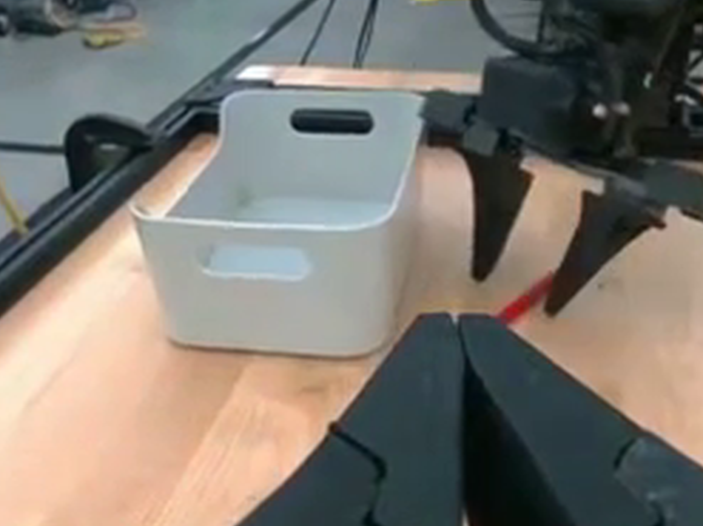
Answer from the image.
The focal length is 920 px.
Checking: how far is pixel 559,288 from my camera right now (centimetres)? 50.7
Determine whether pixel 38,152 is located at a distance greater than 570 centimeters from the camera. No
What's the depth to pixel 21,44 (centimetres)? 397.5
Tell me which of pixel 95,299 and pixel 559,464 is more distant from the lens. pixel 95,299
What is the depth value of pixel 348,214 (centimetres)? 63.0
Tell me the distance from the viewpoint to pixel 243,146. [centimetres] 63.2
